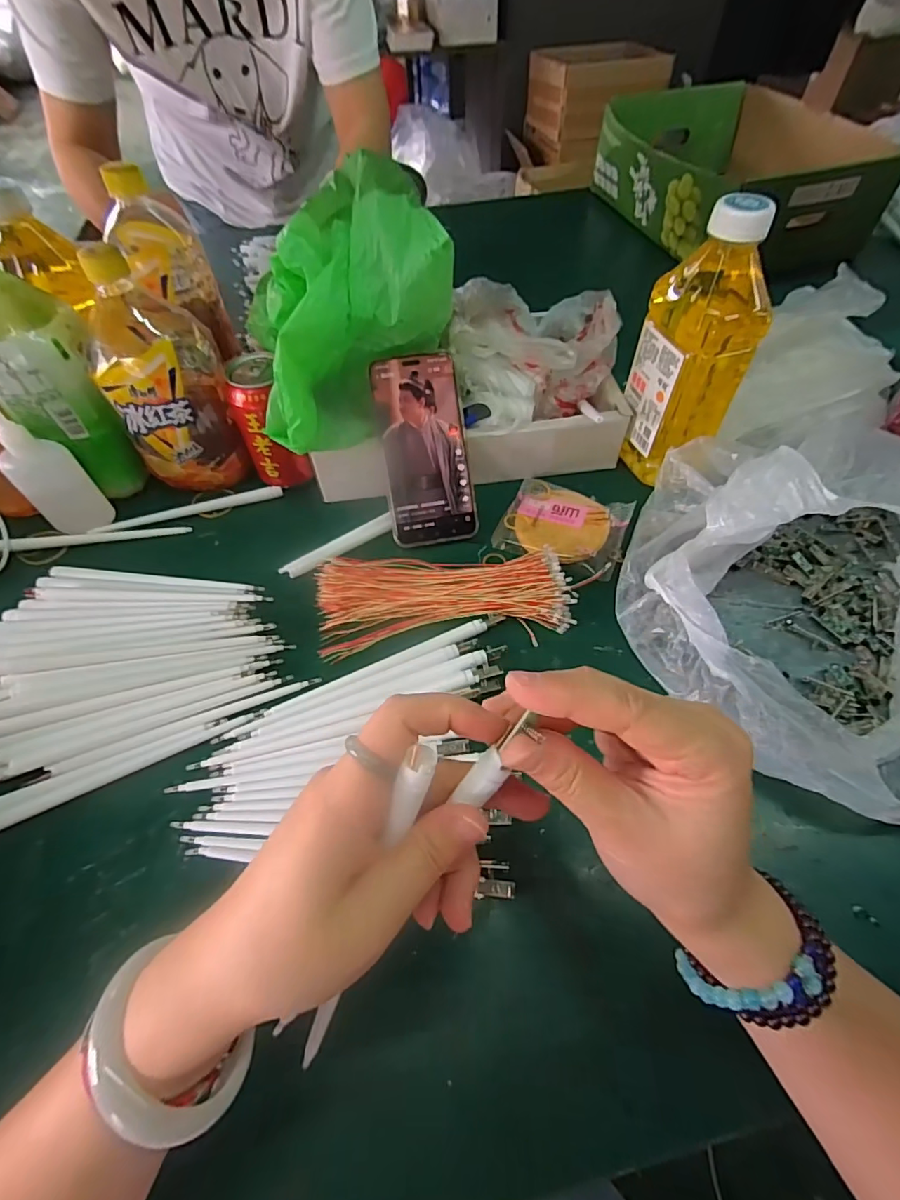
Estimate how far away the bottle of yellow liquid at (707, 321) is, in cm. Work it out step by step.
Opposite edges: (771, 197), (633, 473)
Real span across the line of sight: about 26.0 cm
Apparent span = sqrt((771 - 633)^2 + (473 - 197)^2) = 309 px
Focal length: about 510 px
Distance from the camera = focal length * real span / apparent span = 510 * 26.0 / 309 = 42.9 cm
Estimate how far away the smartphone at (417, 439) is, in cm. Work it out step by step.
Opposite edges: (409, 356), (439, 544)
Real span across the line of sight: about 16.8 cm
Apparent span = sqrt((439 - 409)^2 + (544 - 356)^2) = 190 px
Distance from the camera = focal length * real span / apparent span = 510 * 16.8 / 190 = 45.1 cm
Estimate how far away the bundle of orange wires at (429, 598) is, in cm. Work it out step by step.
Opposite edges: (317, 610), (570, 593)
Real span across the line of sight: about 20.9 cm
Apparent span = sqrt((570 - 317)^2 + (610 - 593)^2) = 254 px
Distance from the camera = focal length * real span / apparent span = 510 * 20.9 / 254 = 42.0 cm
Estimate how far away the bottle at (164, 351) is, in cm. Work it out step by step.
Opposite edges: (84, 244), (231, 489)
Real span across the line of sight: about 25.5 cm
Apparent span = sqrt((231 - 84)^2 + (489 - 244)^2) = 286 px
Distance from the camera = focal length * real span / apparent span = 510 * 25.5 / 286 = 45.5 cm
